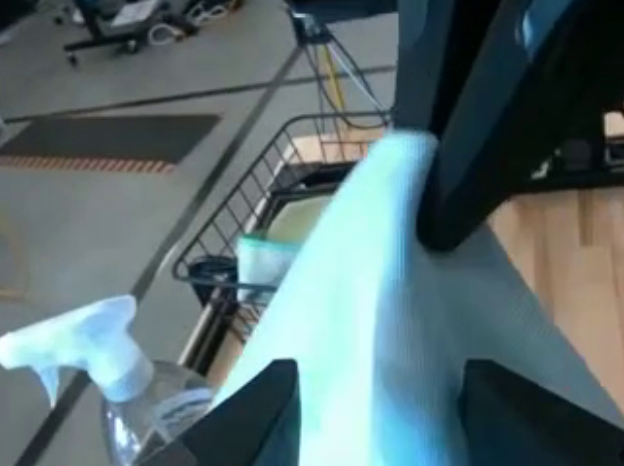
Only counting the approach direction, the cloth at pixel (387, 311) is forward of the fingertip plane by 1.0 cm.
